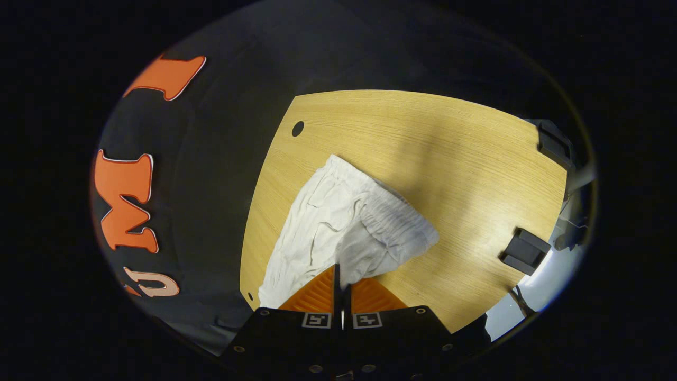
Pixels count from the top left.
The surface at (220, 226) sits 0.531 meters from the camera.
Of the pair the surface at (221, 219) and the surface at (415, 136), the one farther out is the surface at (221, 219).
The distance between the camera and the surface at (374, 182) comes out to 0.274 meters.
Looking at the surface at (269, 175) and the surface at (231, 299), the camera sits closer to the surface at (269, 175).
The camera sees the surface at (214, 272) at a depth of 0.566 meters.
